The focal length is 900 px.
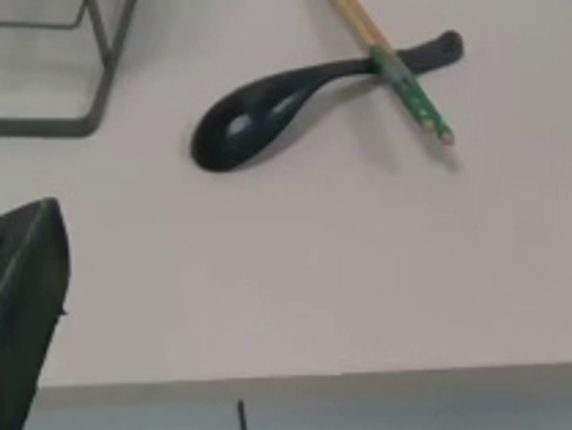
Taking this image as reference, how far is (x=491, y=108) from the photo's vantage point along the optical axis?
0.466 meters

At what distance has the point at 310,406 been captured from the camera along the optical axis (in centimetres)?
39.2

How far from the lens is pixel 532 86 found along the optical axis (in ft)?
1.572

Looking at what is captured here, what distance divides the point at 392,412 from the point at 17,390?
313 mm

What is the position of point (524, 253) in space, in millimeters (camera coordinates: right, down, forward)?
(106, 17, 398)

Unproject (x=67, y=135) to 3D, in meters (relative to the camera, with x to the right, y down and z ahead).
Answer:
(-0.107, -0.038, 0.449)

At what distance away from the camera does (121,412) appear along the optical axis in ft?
1.271

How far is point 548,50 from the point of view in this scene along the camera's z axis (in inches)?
19.69

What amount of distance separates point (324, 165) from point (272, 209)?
0.038m

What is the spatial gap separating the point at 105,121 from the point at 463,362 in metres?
0.216

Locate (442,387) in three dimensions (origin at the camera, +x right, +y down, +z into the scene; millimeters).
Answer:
(63, 70, 362)

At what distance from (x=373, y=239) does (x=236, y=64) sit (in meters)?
0.140

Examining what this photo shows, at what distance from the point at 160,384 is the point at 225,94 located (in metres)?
0.175

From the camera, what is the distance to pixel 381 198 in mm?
421

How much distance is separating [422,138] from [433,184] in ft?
0.105

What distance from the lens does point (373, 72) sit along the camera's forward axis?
46.1 centimetres

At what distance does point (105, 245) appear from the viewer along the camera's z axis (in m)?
0.404

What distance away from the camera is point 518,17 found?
1.707 ft
